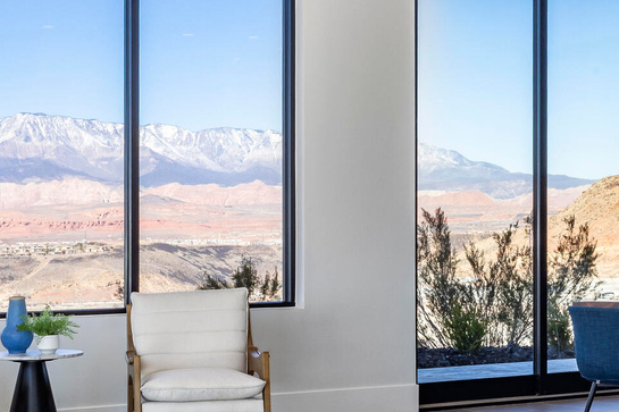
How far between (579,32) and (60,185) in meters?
4.09

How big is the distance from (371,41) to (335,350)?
2080 mm

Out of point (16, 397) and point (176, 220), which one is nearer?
point (16, 397)

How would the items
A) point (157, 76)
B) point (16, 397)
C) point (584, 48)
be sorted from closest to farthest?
point (16, 397)
point (157, 76)
point (584, 48)

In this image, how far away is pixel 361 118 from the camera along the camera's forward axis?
25.6ft

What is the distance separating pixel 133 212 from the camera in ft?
23.6

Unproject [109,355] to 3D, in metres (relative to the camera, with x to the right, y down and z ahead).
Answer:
(-1.21, 0.91, 6.99)

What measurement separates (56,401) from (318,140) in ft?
7.78

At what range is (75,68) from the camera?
278 inches

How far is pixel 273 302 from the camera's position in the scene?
7605mm

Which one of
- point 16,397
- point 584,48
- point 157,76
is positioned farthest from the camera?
point 584,48

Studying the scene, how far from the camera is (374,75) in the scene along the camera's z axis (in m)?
7.86

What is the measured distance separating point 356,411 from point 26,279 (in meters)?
2.35

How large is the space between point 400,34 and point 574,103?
1609mm

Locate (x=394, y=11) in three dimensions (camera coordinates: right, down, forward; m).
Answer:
(0.58, -1.32, 7.92)

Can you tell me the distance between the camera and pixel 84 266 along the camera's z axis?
7.07 metres

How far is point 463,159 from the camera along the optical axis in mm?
8324

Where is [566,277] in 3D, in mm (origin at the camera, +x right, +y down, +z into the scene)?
(1875, 522, 8688)

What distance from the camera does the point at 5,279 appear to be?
6852 millimetres

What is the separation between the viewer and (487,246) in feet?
27.5

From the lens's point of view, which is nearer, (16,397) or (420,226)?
(16,397)

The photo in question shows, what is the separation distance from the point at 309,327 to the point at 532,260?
1908 mm
